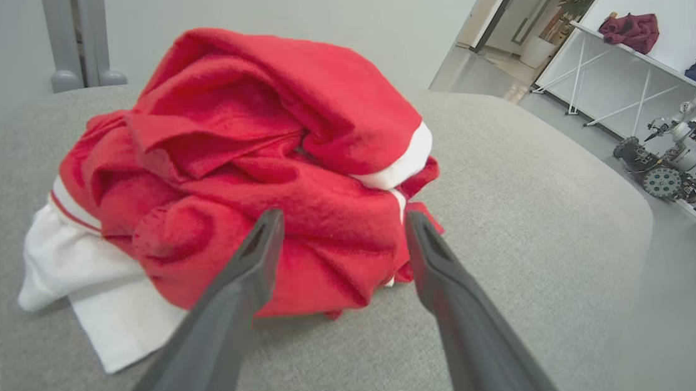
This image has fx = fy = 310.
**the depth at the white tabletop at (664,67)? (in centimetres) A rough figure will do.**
261 centimetres

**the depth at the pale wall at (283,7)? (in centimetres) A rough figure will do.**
62 centimetres

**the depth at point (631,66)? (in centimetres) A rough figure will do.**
288 centimetres

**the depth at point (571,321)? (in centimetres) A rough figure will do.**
28 centimetres

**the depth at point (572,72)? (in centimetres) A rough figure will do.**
333 centimetres

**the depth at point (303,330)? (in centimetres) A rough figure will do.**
18 centimetres

